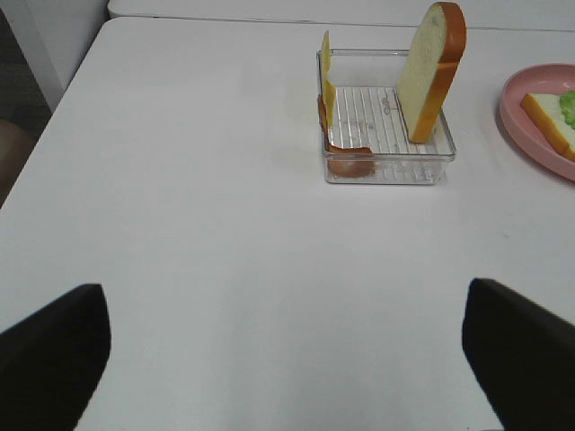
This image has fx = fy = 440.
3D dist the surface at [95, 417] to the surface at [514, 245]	0.393 metres
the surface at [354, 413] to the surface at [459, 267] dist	0.170 metres
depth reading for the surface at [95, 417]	0.324 metres
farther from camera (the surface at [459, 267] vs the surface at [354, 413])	The surface at [459, 267]
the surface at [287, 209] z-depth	0.456 metres
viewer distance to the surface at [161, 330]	0.368 metres
